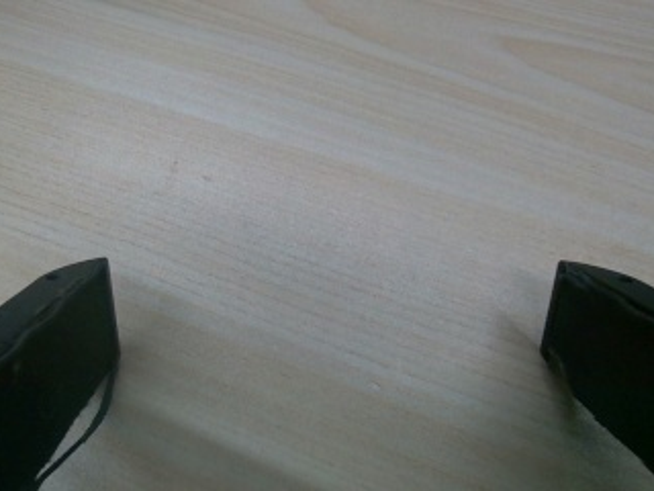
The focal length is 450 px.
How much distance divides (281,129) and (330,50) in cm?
3.7

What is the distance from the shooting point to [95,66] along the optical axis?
0.442ft

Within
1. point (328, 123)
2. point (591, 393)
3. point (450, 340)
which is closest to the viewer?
point (591, 393)

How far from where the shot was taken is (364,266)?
111 millimetres

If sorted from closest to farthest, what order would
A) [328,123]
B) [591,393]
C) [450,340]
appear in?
[591,393]
[450,340]
[328,123]

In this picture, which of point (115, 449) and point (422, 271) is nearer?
point (115, 449)

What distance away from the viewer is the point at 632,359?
0.07 m

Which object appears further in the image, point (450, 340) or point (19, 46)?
point (19, 46)

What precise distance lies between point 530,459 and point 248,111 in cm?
11.2

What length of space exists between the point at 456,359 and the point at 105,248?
0.291 feet

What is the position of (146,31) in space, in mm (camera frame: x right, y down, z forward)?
(-60, -71, 143)

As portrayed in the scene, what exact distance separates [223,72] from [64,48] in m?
0.05

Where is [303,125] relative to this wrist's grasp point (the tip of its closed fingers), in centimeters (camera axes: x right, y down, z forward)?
(-0.6, -4.1, 1.7)

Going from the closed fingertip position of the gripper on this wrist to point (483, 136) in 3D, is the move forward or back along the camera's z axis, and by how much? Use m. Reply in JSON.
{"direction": "forward", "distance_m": 0.020}

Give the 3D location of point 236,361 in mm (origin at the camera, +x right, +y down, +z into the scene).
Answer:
(-21, 26, 98)

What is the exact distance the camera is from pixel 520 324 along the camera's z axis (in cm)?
10.8

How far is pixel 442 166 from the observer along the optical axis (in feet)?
0.41

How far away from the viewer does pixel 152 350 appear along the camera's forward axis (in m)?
0.10

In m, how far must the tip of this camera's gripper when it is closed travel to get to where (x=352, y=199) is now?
0.02

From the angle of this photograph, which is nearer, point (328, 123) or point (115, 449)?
point (115, 449)

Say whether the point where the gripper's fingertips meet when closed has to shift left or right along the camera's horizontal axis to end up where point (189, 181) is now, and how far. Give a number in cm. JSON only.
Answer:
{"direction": "left", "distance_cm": 3.7}

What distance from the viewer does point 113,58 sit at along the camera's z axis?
137mm

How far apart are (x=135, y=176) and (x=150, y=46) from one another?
0.170 feet

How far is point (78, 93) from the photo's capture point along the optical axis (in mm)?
129

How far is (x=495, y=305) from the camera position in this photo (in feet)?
0.36

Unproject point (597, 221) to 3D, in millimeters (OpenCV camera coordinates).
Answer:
(71, -6, 122)
